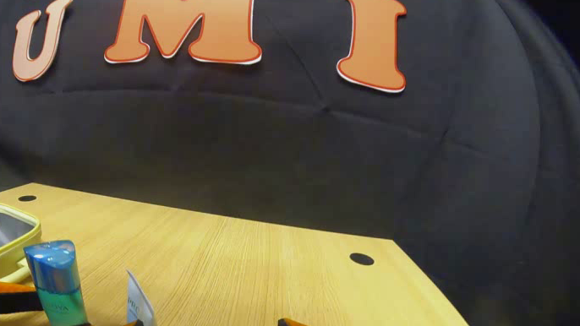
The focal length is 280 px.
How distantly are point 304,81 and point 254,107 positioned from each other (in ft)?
0.391

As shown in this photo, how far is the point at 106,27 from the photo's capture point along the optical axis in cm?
45.7

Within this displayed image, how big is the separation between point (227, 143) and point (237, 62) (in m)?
0.193

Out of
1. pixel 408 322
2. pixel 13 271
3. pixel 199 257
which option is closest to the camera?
pixel 13 271

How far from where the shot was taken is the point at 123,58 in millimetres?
479

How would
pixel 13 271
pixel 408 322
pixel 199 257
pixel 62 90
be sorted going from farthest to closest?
pixel 62 90, pixel 199 257, pixel 408 322, pixel 13 271

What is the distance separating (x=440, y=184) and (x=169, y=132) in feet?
2.078

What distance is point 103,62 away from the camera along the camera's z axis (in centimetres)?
47.7

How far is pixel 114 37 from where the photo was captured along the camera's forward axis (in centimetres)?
46.5

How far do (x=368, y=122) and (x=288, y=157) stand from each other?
189 mm

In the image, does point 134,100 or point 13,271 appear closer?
point 13,271

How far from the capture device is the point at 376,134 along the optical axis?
0.554m

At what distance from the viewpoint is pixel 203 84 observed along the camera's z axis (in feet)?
1.674

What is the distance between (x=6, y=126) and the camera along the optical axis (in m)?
0.471

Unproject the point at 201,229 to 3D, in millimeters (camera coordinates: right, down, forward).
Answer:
(-173, 149, 502)

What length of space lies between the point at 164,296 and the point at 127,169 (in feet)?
1.322

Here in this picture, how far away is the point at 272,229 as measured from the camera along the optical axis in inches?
22.70

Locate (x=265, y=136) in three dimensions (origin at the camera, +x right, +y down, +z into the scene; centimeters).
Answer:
(-4.8, -6.1, 54.8)

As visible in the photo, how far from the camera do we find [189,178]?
22.35 inches

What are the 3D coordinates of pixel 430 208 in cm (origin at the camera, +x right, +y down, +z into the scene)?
(35.5, 10.2, 59.5)

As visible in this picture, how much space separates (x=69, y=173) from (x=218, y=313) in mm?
594

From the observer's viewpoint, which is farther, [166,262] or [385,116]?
[385,116]

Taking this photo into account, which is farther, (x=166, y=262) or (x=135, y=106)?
(x=135, y=106)
